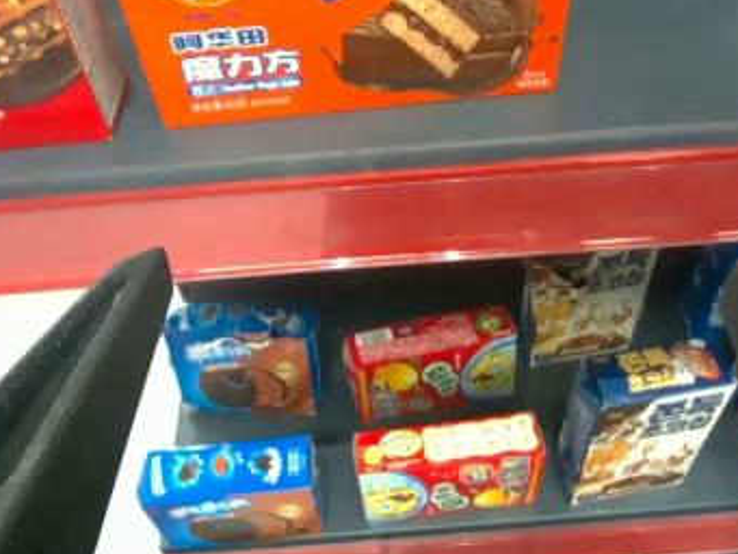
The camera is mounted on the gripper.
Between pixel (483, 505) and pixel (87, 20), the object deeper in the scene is pixel (483, 505).
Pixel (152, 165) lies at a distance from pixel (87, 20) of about 58 millimeters.
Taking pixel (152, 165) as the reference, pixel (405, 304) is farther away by 365 millimeters.
